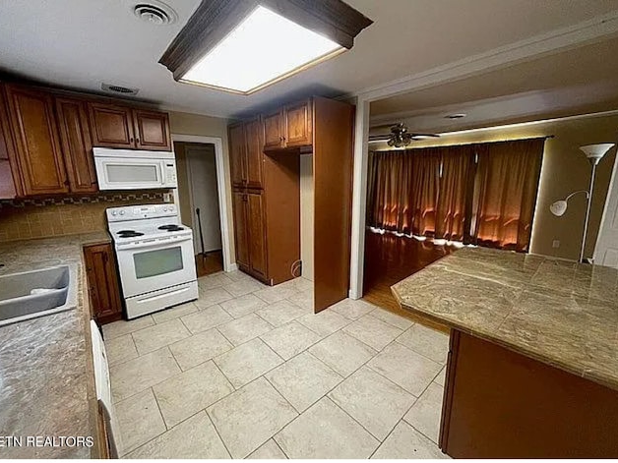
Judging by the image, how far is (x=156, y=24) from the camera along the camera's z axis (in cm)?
145

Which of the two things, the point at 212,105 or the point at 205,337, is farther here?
the point at 212,105

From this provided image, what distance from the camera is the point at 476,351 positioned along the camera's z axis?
1198 mm

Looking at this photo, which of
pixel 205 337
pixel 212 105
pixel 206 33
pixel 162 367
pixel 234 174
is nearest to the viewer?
pixel 206 33

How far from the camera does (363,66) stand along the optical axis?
81.3 inches

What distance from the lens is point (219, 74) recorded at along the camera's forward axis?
1.73m

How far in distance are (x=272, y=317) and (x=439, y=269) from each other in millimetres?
1826

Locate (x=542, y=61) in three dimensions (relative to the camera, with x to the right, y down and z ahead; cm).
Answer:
(184, -134, 201)

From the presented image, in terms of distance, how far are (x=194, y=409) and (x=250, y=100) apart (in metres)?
3.00

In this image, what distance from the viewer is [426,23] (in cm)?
148

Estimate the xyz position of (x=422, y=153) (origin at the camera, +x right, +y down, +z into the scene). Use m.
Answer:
(2.62, -1.79, 5.87)

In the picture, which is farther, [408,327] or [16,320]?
[408,327]

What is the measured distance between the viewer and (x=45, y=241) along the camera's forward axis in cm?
246

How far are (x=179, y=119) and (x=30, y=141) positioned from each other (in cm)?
150

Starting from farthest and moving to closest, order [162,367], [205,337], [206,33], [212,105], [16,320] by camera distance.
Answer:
[212,105] > [205,337] > [162,367] > [206,33] > [16,320]

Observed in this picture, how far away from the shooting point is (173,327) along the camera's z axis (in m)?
2.57

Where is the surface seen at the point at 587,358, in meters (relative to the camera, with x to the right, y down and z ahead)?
(0.91, 0.42, 0.84)

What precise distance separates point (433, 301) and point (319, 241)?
1595 mm

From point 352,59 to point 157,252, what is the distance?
2614mm

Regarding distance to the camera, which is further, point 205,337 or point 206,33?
point 205,337

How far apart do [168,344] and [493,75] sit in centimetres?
384

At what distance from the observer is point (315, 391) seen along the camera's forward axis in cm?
183

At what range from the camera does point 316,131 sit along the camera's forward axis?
246cm
